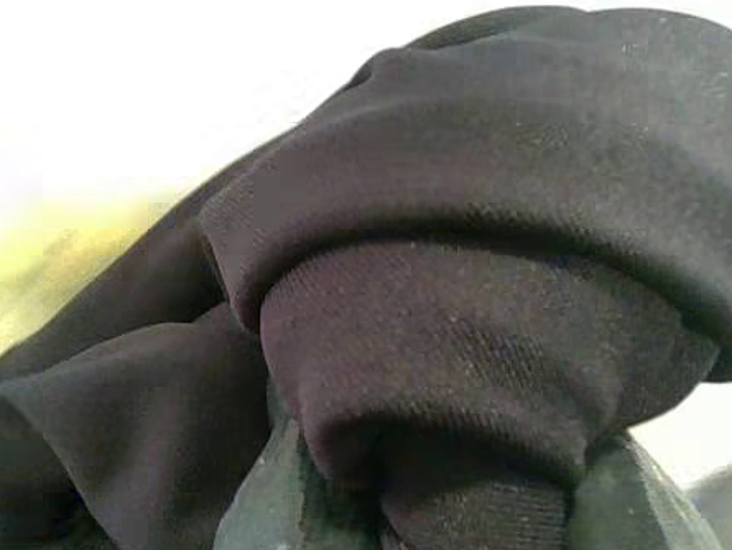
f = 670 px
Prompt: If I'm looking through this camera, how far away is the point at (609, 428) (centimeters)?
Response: 6.9

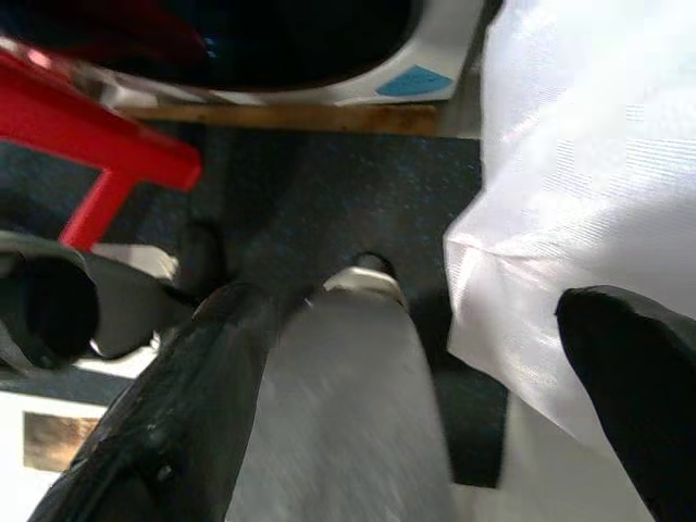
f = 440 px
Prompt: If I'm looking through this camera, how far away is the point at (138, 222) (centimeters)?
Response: 68.3

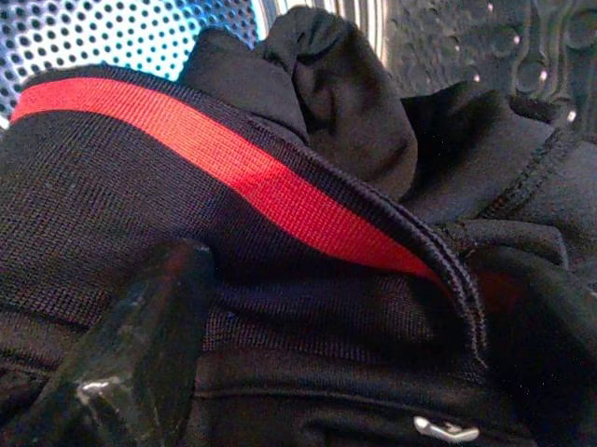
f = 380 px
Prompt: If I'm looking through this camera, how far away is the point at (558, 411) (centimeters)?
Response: 6.5

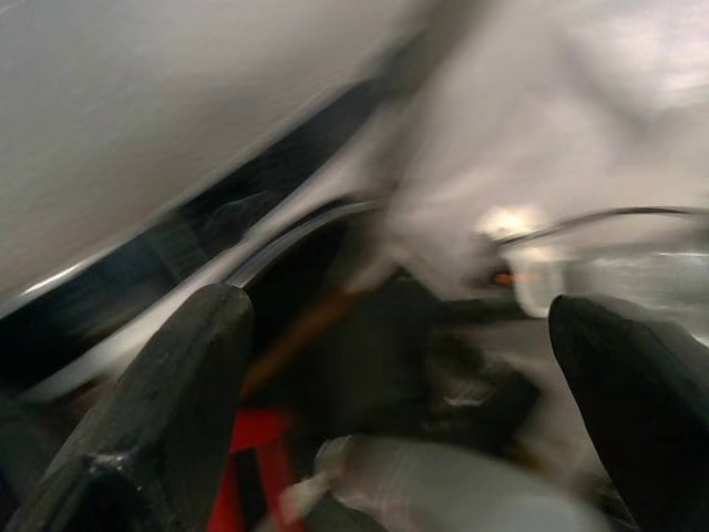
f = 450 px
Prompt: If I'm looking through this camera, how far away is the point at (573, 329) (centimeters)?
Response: 9.1

